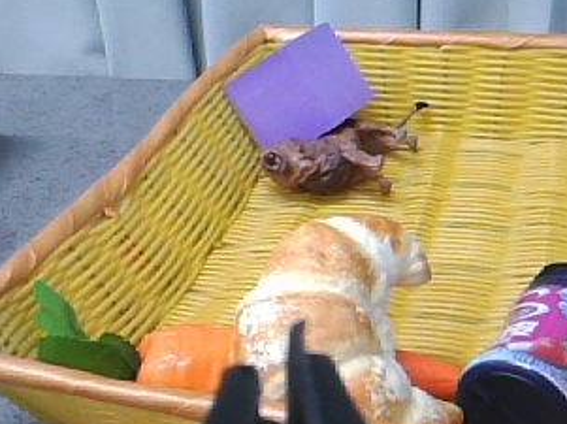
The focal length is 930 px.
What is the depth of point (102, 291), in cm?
43.9
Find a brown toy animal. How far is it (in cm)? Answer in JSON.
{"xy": [338, 161], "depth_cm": 54.4}
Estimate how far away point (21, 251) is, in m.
0.412
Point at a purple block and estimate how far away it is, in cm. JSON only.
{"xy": [296, 95], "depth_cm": 56.5}
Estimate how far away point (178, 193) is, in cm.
52.1
